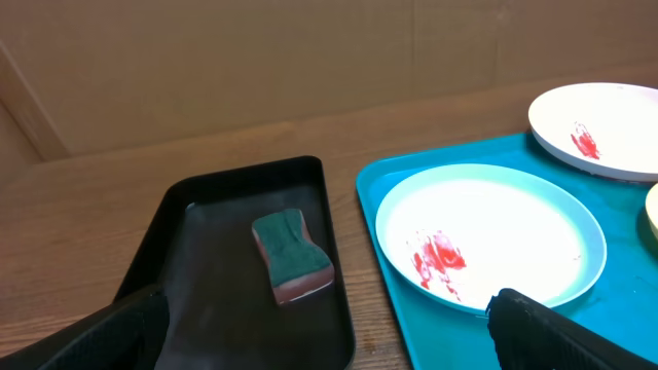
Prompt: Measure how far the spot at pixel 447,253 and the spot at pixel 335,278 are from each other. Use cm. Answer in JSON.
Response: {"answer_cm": 10.4}

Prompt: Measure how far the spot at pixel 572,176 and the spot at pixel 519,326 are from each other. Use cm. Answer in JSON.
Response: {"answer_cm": 36.2}

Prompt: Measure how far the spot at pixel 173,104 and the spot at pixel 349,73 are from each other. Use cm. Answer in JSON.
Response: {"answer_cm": 32.5}

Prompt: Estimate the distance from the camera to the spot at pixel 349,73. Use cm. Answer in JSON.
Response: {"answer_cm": 59.1}

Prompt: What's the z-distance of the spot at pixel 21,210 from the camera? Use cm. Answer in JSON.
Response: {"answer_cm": 49.7}

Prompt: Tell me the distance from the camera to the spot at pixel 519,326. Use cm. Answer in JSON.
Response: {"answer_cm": 8.2}

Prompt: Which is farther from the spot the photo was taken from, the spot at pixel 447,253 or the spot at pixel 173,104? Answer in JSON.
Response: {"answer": "spot at pixel 173,104"}

